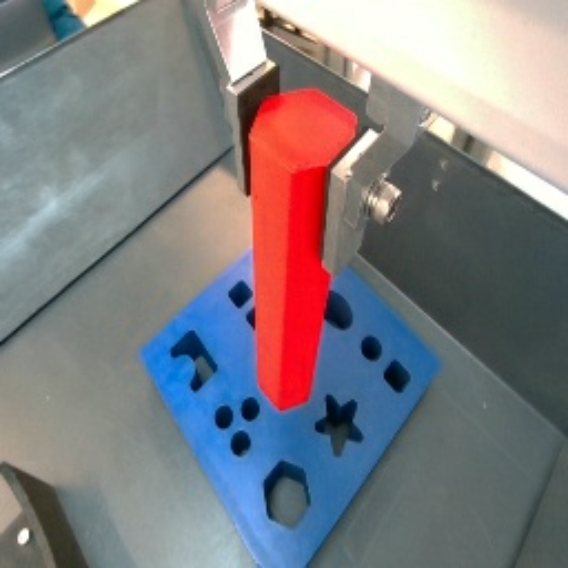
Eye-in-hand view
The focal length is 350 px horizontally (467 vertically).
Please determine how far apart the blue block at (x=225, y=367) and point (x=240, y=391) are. 2.7 centimeters
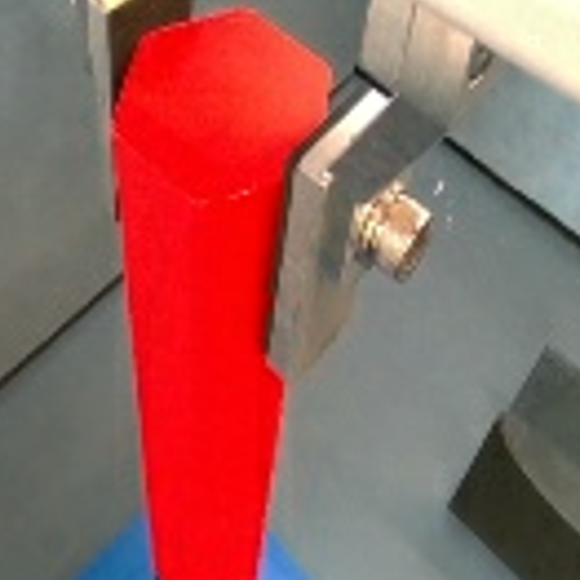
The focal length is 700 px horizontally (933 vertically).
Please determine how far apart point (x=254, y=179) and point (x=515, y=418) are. 40.5 centimeters
